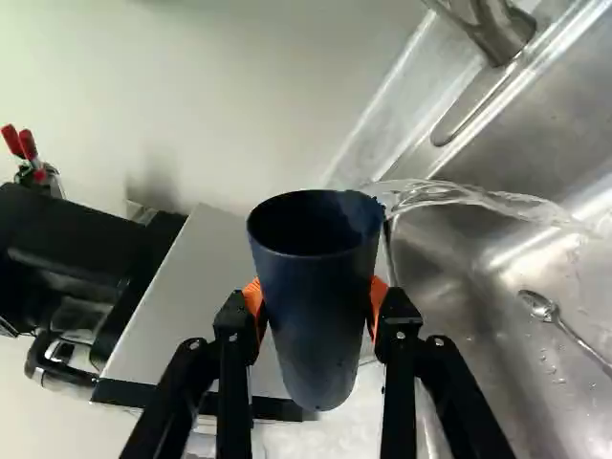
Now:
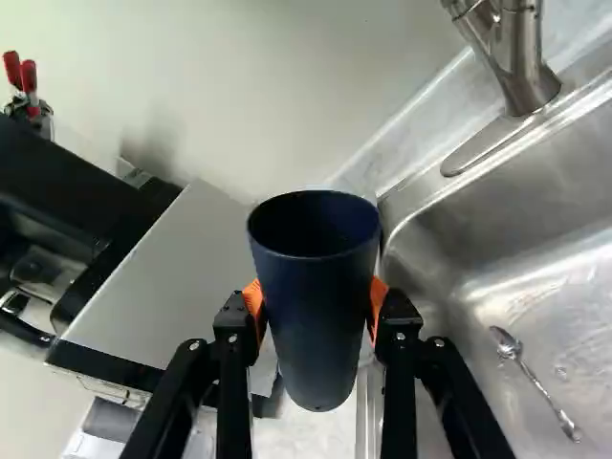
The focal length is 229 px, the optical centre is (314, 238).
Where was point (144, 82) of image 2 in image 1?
[132, 125]
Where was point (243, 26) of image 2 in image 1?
[206, 48]
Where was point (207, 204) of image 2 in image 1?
[212, 225]
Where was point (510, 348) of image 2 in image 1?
[544, 310]
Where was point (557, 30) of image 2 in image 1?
out of view
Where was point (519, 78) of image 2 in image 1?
[489, 27]
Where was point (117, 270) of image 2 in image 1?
[140, 304]
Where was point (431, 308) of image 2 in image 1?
[452, 284]
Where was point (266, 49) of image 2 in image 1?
[233, 65]
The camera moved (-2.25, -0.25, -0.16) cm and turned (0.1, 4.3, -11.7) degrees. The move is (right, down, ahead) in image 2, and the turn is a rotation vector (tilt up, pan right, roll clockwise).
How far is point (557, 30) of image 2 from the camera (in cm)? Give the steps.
In image 1: out of view, so can't triangulate
Depth ~ 28.0 cm
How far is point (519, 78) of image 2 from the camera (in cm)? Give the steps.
In image 1: (489, 27)
Lens distortion: too large to triangulate
Depth ~ 24.9 cm
